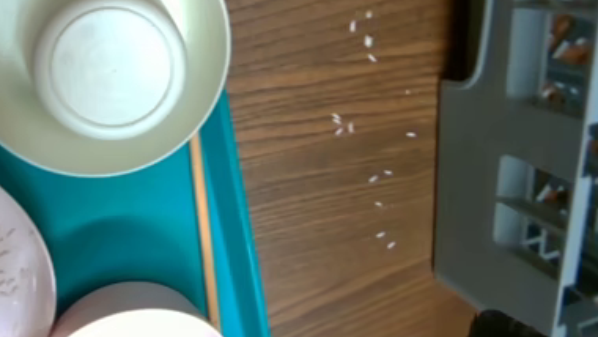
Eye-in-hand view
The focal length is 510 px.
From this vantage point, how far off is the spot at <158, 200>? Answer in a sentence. The spot at <158, 200> sits 29.9 cm from the camera.
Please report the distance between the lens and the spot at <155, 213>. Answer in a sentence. Along the camera's viewing axis, the spot at <155, 213> is 30.1 cm out.
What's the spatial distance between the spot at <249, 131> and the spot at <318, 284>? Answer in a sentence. The Euclidean distance from the spot at <249, 131> to the spot at <318, 284> measures 13.2 cm.
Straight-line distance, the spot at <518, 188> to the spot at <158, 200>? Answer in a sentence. A straight line from the spot at <518, 188> to the spot at <158, 200> would be 21.3 cm long.
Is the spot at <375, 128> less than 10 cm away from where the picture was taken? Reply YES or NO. NO
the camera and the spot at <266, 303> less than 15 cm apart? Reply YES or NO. NO
